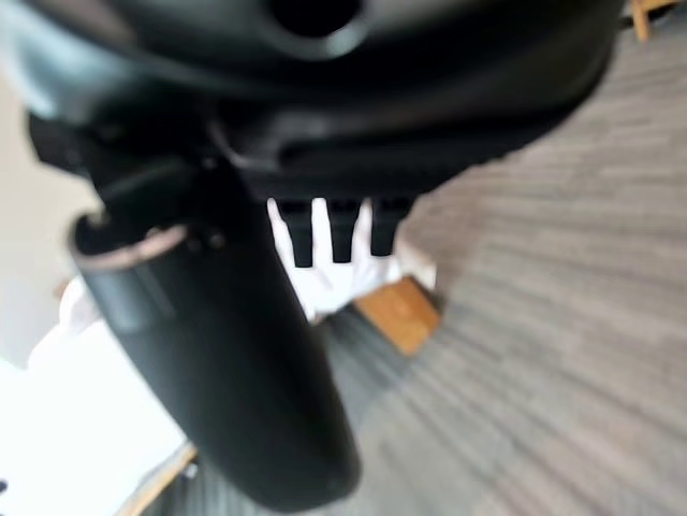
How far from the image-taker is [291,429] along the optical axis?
3.44 inches

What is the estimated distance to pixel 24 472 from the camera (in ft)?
2.196

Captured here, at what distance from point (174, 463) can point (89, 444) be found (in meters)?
0.179

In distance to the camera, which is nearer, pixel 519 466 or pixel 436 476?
pixel 519 466

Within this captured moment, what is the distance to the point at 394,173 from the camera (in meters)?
0.070

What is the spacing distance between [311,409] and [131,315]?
2.06 inches

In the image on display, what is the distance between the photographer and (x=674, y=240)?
0.673 m

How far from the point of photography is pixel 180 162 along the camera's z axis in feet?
0.207

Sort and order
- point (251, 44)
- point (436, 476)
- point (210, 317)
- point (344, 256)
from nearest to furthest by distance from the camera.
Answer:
point (251, 44) < point (210, 317) < point (344, 256) < point (436, 476)

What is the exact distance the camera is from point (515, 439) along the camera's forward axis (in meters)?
0.640

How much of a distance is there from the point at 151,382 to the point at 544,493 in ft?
2.360

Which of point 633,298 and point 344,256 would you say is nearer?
point 344,256

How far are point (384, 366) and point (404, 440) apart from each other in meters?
0.255

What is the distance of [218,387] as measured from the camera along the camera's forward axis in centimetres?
7.6

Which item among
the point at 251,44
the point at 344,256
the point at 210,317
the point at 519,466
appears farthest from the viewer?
the point at 519,466

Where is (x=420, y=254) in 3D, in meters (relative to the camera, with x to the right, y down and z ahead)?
(0.200, -0.030, 0.830)

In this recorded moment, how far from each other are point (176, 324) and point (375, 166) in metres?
0.052

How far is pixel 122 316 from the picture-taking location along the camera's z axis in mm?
64

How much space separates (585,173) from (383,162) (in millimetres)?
1198

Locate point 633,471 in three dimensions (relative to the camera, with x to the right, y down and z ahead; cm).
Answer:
(45.2, 31.9, 48.9)

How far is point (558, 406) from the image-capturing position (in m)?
0.624

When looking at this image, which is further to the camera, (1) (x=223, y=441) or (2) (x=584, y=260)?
(2) (x=584, y=260)

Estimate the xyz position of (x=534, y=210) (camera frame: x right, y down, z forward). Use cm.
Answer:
(61.2, -17.7, 103.3)
